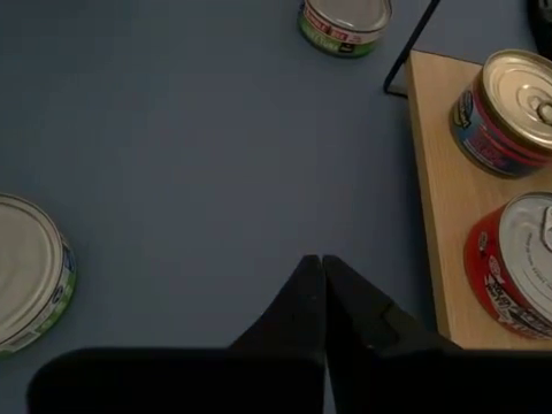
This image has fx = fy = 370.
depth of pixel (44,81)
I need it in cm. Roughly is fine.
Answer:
About 28 cm.
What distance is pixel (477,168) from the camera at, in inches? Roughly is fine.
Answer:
11 in, roughly.
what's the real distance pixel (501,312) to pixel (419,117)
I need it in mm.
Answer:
~146 mm
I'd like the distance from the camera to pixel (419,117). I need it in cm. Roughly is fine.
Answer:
28 cm.
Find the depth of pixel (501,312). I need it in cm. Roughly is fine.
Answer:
Depth: 21 cm.
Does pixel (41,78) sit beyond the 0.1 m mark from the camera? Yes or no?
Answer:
Yes
